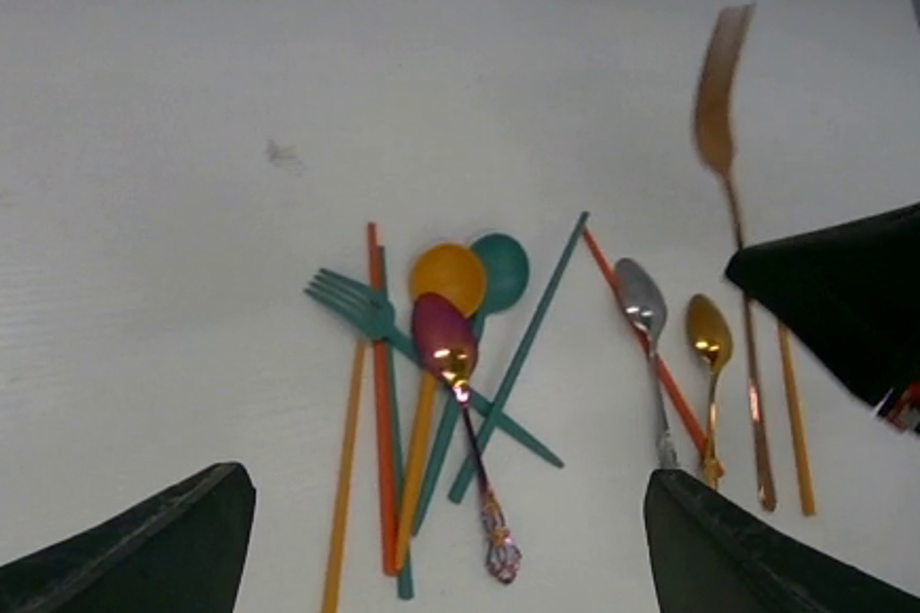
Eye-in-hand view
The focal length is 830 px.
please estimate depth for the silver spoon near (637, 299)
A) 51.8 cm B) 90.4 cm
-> A) 51.8 cm
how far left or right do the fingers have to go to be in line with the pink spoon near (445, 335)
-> 1.4 cm left
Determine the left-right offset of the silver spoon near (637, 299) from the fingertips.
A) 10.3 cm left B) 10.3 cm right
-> B) 10.3 cm right
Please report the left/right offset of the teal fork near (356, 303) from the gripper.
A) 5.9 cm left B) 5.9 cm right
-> A) 5.9 cm left
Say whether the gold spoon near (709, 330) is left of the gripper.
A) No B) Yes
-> A) No
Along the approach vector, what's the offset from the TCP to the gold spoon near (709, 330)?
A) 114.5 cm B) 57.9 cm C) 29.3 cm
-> C) 29.3 cm
